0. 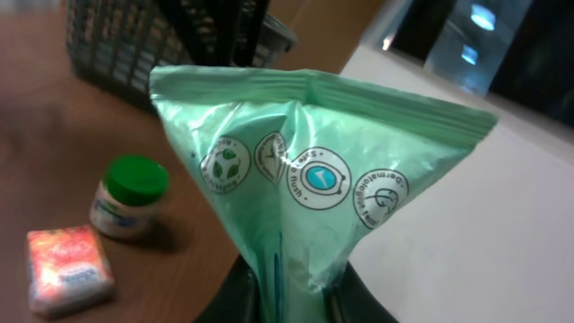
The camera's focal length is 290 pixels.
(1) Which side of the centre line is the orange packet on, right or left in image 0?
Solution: left
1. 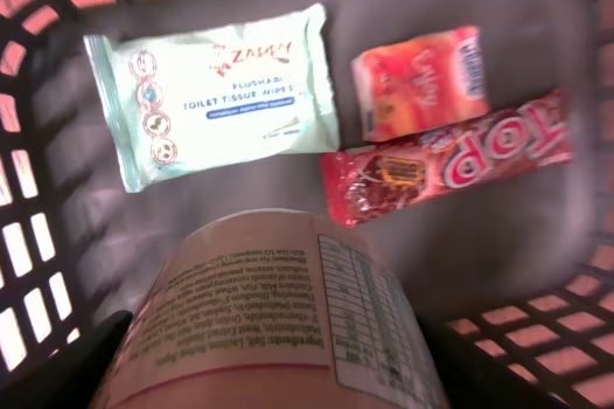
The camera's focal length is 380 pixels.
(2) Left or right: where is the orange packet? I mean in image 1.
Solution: right
